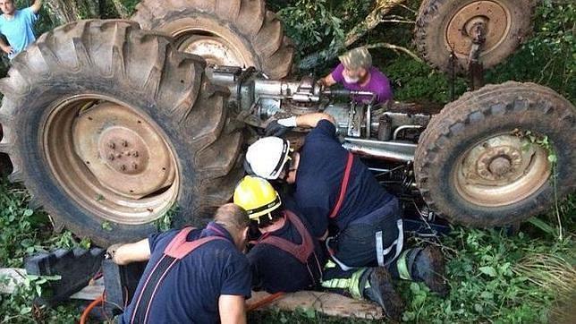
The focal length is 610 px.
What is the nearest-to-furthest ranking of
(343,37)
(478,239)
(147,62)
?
1. (147,62)
2. (478,239)
3. (343,37)

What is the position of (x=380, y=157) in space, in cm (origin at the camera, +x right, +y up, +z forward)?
(59, 3, 391)

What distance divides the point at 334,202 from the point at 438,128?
0.83 m

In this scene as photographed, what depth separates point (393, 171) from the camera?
13.5ft

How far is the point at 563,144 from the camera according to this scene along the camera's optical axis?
11.3 ft

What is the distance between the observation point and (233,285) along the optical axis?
2.93 meters

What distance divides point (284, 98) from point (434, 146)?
1261 mm

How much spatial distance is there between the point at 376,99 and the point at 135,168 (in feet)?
5.65

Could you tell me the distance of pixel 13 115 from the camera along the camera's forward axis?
3.65 metres

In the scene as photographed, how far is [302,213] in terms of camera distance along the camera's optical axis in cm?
379

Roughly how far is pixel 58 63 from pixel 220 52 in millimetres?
1653

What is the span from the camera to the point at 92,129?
12.7 feet

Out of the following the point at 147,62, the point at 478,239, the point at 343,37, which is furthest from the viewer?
the point at 343,37

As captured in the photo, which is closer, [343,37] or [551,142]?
[551,142]

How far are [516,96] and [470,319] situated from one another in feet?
4.31

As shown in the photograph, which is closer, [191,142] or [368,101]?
[191,142]

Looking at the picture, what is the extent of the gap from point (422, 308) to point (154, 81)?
6.74 feet

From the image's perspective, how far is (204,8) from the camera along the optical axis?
462 cm

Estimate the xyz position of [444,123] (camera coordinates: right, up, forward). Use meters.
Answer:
(0.86, 0.21, 3.34)

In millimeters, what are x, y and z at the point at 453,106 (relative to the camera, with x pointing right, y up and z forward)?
(918, 311, 3387)

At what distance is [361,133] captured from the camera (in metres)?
3.99

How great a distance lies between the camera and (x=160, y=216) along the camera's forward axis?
384 cm

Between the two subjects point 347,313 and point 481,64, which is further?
point 481,64
